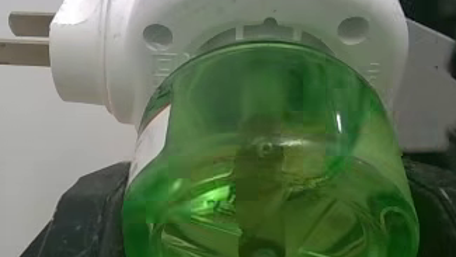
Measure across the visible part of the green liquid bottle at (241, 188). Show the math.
Actual size ≈ 3.6 cm
Edges: (128, 188), (407, 188)
Size in pixels = 407 - 128 = 279 px
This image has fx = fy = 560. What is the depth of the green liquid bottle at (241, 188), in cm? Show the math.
Depth = focal length × actual size / size in pixels = 560 × 3.6 / 279 = 7.2 cm
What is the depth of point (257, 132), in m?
0.068
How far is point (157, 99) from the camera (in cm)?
8.6
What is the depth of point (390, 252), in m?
0.073
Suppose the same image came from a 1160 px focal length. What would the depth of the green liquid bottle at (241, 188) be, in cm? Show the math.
Depth = focal length × actual size / size in pixels = 1160 × 3.6 / 279 = 15.0 cm
